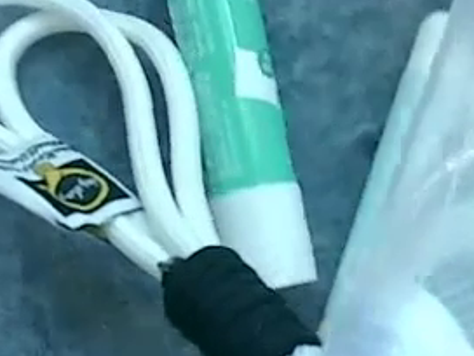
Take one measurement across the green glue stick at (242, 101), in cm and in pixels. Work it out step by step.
Real size ≈ 1.8 cm
Edges: (199, 110), (277, 94)
Size in pixels = √((277 - 199)² + (110 - 94)²) = 80 px
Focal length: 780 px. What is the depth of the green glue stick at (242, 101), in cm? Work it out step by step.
Distance from the camera = focal length · real size / size in pixels = 780 · 1.8 / 80 = 17.6 cm
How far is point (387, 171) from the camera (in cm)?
17.0
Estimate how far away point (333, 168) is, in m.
0.179
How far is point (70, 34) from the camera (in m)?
0.188
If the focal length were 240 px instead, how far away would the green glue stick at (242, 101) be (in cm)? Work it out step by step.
Distance from the camera = focal length · real size / size in pixels = 240 · 1.8 / 80 = 5.4 cm
